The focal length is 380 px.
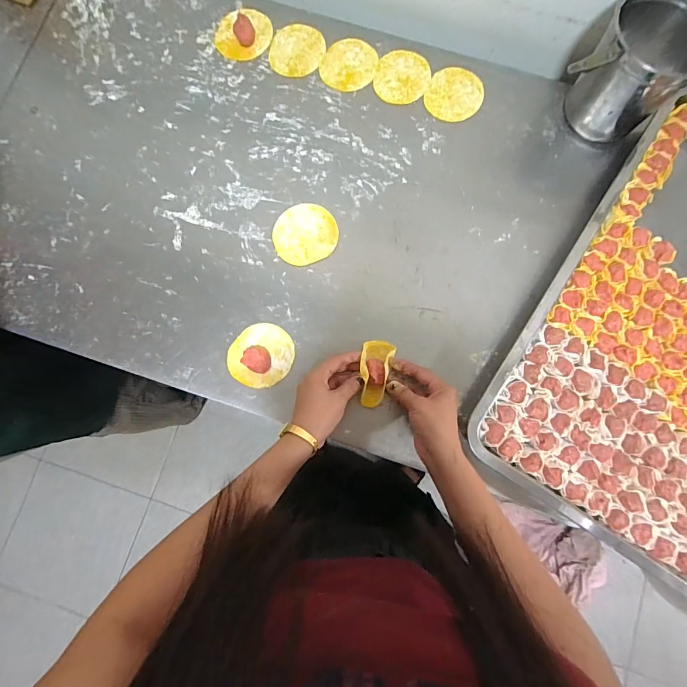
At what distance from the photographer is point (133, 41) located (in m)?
0.574

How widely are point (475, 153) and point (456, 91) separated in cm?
9.9

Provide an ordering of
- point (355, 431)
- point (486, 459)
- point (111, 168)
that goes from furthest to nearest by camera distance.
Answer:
point (111, 168) → point (355, 431) → point (486, 459)

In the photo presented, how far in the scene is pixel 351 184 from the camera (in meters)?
0.544

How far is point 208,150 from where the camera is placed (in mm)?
554

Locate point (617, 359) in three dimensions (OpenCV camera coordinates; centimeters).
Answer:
(34.2, 1.9, 47.5)

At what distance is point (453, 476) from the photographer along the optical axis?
0.382m

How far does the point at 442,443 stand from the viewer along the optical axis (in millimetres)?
399

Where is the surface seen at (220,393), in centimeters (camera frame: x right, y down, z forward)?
(-16.3, 6.6, 50.4)

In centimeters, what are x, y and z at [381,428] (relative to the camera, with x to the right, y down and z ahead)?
(5.0, 11.2, 49.8)

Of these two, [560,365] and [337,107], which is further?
[337,107]

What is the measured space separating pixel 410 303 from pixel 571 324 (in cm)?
20.3

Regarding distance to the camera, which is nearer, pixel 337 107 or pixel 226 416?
pixel 337 107

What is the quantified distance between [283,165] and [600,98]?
0.442 meters

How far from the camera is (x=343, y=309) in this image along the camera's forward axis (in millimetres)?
520

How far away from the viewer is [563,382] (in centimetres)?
47.4

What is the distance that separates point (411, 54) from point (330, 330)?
0.438 m

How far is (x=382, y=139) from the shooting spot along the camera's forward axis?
0.554 meters

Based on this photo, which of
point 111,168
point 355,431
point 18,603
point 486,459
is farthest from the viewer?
point 18,603

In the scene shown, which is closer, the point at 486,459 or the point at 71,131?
the point at 486,459

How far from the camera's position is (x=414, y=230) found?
0.534 m

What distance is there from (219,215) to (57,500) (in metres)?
1.198

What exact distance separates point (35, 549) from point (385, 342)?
138.2 cm
